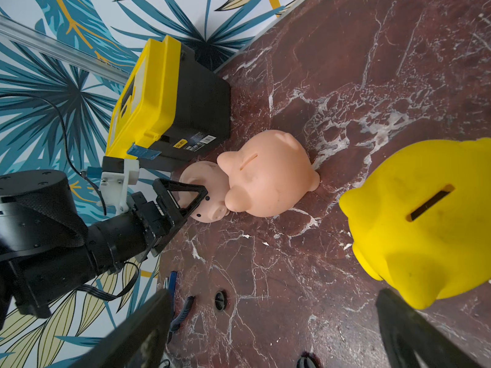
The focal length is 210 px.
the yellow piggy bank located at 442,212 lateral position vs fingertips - 10.0 cm right.
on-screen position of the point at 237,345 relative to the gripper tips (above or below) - Below.
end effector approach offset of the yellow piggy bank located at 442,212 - 4.1 cm.
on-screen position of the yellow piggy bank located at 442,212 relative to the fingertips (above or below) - Above.
